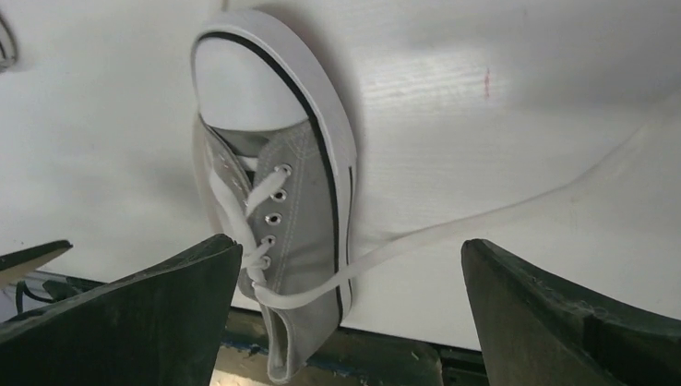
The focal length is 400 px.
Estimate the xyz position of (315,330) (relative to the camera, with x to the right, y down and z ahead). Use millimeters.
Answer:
(-19, 103, 302)

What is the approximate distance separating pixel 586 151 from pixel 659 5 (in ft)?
0.227

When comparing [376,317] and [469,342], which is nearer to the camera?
[469,342]

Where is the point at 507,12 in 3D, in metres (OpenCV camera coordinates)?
(0.075, -0.081, 0.175)

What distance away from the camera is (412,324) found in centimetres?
32.8

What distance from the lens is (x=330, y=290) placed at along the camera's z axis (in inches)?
11.58

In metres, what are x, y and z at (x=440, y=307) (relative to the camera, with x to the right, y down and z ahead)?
(0.077, 0.088, 0.303)

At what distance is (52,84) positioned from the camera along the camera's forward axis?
347 millimetres

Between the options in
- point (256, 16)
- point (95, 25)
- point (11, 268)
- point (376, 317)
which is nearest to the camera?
point (256, 16)

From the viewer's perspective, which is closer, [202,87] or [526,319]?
[526,319]

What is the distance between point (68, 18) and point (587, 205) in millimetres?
367

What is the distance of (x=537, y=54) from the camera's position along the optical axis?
179mm

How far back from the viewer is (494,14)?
177mm

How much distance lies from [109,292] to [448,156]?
185 mm

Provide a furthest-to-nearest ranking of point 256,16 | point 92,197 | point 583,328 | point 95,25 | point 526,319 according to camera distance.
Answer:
point 92,197 > point 95,25 > point 256,16 > point 526,319 > point 583,328

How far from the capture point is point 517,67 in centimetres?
18.6

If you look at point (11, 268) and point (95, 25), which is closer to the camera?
point (11, 268)

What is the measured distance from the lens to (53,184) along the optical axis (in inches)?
17.68

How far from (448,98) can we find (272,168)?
10.4 cm

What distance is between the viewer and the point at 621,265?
22.0cm

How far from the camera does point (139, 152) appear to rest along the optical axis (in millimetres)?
352

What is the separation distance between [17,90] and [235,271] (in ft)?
1.204

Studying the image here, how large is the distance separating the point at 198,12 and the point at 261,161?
104 millimetres
